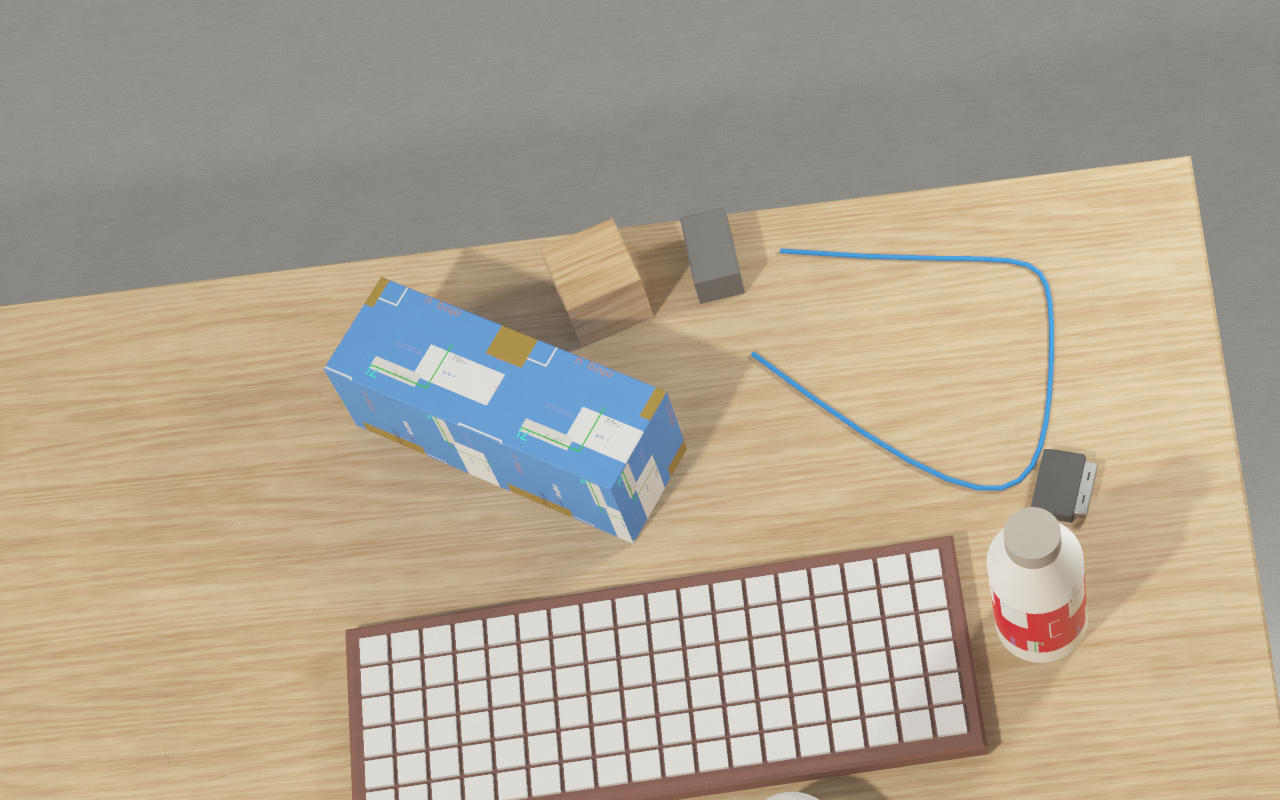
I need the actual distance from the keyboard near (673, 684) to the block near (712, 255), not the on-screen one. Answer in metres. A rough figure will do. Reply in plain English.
Looks like 0.3 meters.

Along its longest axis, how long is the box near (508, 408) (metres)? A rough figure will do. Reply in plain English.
Looks like 0.2 meters.

